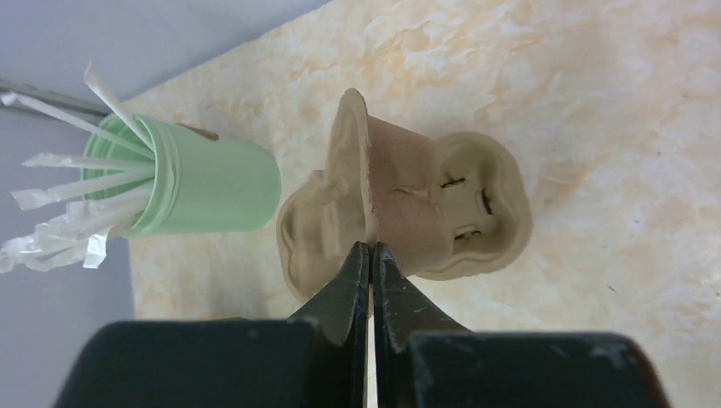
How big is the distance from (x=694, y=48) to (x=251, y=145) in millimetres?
412

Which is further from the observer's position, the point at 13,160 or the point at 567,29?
the point at 13,160

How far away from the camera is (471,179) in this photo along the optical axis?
1.078ft

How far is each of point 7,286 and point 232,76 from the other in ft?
1.228

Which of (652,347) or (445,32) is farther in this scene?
(445,32)

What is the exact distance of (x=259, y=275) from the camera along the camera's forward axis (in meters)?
0.459

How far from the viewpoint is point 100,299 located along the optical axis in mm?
573

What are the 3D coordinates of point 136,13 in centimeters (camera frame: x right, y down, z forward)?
(-23.9, -20.4, 42.0)

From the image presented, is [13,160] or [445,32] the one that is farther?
[13,160]

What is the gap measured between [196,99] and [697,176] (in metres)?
0.540

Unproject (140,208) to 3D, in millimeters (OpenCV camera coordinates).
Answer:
(-175, 3, 313)

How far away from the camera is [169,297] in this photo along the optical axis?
20.66 inches

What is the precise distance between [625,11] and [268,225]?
1.310 ft

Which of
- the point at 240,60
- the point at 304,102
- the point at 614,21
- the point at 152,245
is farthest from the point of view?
the point at 152,245

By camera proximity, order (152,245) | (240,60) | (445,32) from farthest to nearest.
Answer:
1. (152,245)
2. (240,60)
3. (445,32)

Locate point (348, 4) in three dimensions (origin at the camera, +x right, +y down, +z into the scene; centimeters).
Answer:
(-1.3, -21.8, 42.3)

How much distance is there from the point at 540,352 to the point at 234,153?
0.403 metres

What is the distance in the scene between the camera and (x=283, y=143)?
0.453m

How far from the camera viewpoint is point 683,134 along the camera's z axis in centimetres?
28.5

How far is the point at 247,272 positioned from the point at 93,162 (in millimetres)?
213

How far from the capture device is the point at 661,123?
0.958ft

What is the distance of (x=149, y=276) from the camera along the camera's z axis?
1.785 ft

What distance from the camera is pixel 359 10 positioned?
0.417 m
